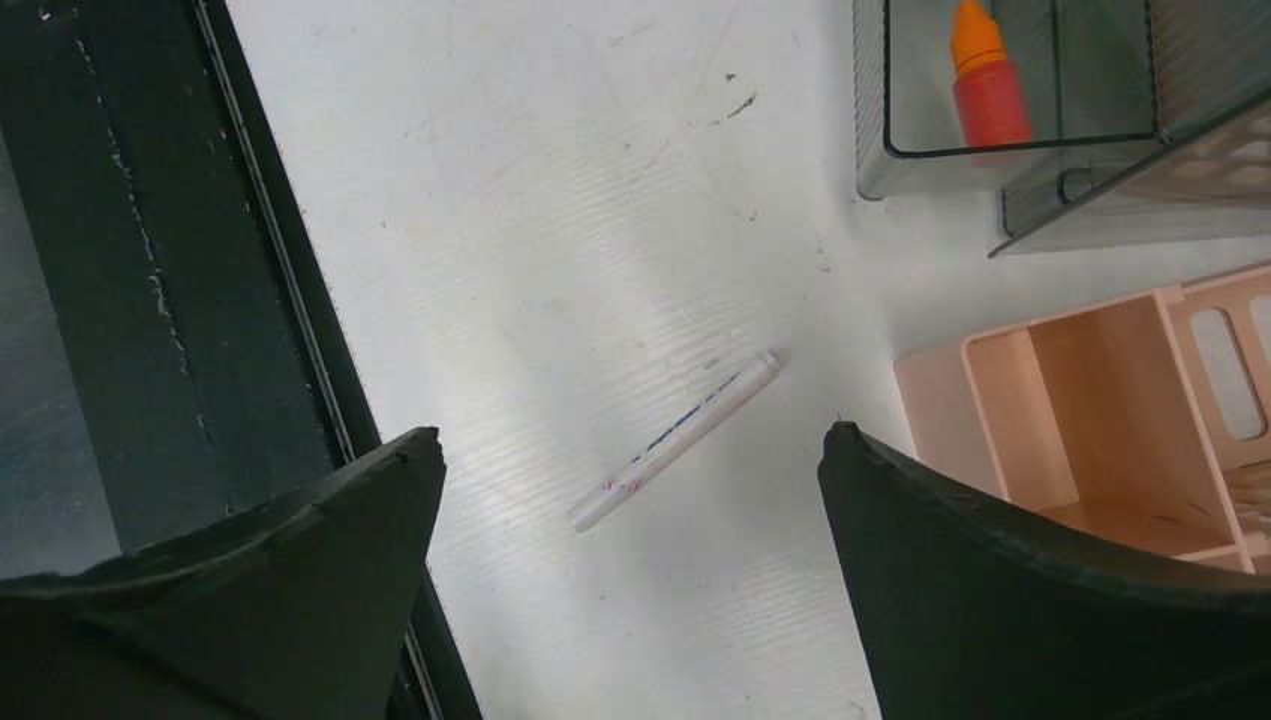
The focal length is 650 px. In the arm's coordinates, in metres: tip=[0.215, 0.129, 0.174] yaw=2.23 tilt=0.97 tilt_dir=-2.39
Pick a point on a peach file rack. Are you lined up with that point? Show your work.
Peach file rack: pixel (1066, 411)
Spot straight below the gripper: (679, 433)
Gap right in the picture: about 0.167 m
Gap up in the picture: about 0.008 m
Picture right, in the arm's axes = (cos(yaw), sin(yaw)) = (cos(2.23), sin(2.23)) = (-0.612, 0.790)
Picture up, in the arm's axes = (-sin(yaw), cos(yaw)) = (-0.790, -0.612)
Move = gap right * picture right + gap up * picture up = 0.167 * (-0.612, 0.790) + 0.008 * (-0.790, -0.612) = (-0.109, 0.127) m
Target = tip + move = (0.215, 0.129) + (-0.109, 0.127) = (0.106, 0.256) m
Length of the move = sqrt((-0.109)^2 + 0.127^2) = 0.167 m
Lined up (within 0.02 m)? 0.167 >= 0.02, so no
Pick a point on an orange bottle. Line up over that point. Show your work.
Orange bottle: pixel (986, 89)
Spot straight below the gripper: (679, 433)
Gap right in the picture: about 0.116 m
Gap up in the picture: about 0.122 m
Picture right, in the arm's axes = (cos(yaw), sin(yaw)) = (cos(2.23), sin(2.23)) = (-0.612, 0.790)
Picture up, in the arm's axes = (-sin(yaw), cos(yaw)) = (-0.790, -0.612)
Move = gap right * picture right + gap up * picture up = 0.116 * (-0.612, 0.790) + 0.122 * (-0.790, -0.612) = (-0.167, 0.017) m
Target = tip + move = (0.215, 0.129) + (-0.167, 0.017) = (0.048, 0.146) m
Length of the move = sqrt((-0.167)^2 + 0.017^2) = 0.168 m
Lined up to begin with (within 0.02 m)? 0.168 >= 0.02, so no
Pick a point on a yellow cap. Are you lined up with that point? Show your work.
Yellow cap: pixel (977, 45)
Spot straight below the gripper: (679, 433)
Gap right in the picture: about 0.114 m
Gap up in the picture: about 0.138 m
Picture right, in the arm's axes = (cos(yaw), sin(yaw)) = (cos(2.23), sin(2.23)) = (-0.612, 0.790)
Picture up, in the arm's axes = (-sin(yaw), cos(yaw)) = (-0.790, -0.612)
Move = gap right * picture right + gap up * picture up = 0.114 * (-0.612, 0.790) + 0.138 * (-0.790, -0.612) = (-0.179, 0.006) m
Target = tip + move = (0.215, 0.129) + (-0.179, 0.006) = (0.036, 0.135) m
Length of the move = sqrt((-0.179)^2 + 0.006^2) = 0.179 m
Lined up (within 0.02 m)? 0.179 >= 0.02, so no
